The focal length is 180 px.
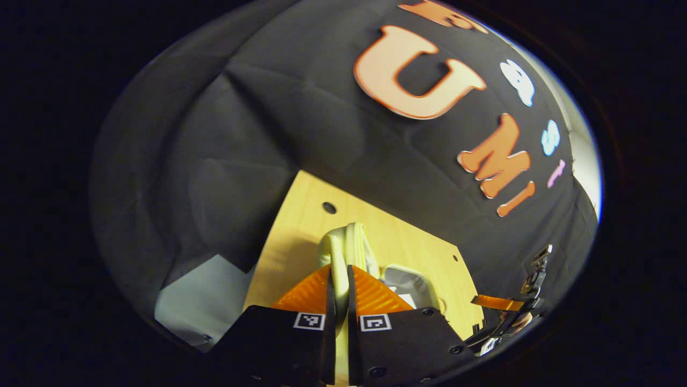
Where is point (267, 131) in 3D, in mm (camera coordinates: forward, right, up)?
(487, -249, 244)

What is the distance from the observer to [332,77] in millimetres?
351

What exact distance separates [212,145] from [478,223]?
51.85 inches

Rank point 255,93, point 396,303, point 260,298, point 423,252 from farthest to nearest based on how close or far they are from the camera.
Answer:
1. point 423,252
2. point 255,93
3. point 260,298
4. point 396,303

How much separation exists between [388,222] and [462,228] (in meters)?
0.492

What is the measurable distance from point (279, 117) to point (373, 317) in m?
0.560

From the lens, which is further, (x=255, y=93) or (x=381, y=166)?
(x=381, y=166)

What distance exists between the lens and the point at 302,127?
0.487 m

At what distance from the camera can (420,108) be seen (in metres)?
0.376

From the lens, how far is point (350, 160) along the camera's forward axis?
1.924 feet

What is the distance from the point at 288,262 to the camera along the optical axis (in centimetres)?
36.0

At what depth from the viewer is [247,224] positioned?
692 mm

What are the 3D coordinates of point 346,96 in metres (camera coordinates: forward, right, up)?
(0.395, 0.010, 0.311)

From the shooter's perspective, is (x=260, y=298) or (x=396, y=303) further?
(x=260, y=298)

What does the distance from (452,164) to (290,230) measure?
0.593 meters

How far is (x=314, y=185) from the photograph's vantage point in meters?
0.674

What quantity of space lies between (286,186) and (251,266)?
61.3cm

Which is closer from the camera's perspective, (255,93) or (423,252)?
(255,93)

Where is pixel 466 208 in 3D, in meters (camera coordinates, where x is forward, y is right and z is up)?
(0.680, 0.600, -0.062)

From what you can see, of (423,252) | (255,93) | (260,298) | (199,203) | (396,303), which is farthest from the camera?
(423,252)

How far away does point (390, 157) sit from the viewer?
1.806ft

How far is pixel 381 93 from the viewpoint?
1.190ft

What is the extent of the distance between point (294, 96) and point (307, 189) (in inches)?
14.77
